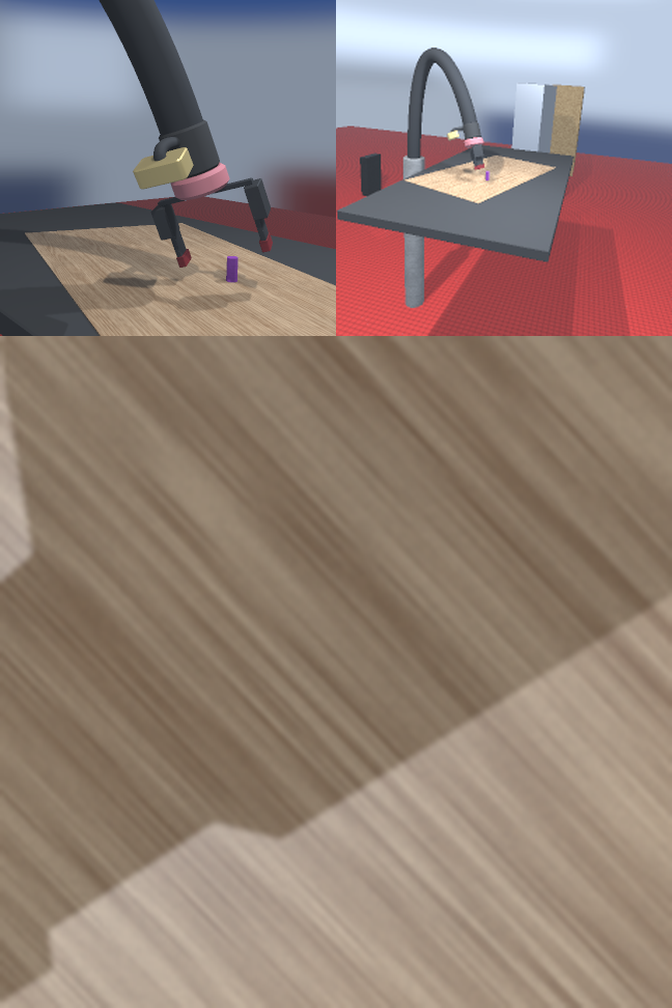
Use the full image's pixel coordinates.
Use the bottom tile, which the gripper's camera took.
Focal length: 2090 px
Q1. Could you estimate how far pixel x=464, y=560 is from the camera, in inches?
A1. approx. 5.9 inches

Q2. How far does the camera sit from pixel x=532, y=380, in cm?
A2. approx. 14.5 centimetres

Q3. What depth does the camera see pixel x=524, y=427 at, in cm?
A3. approx. 14.6 centimetres

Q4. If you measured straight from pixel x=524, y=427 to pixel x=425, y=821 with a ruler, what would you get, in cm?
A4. approx. 3.1 centimetres

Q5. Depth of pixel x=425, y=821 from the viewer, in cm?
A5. approx. 15.7 centimetres

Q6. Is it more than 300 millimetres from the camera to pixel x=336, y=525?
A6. no

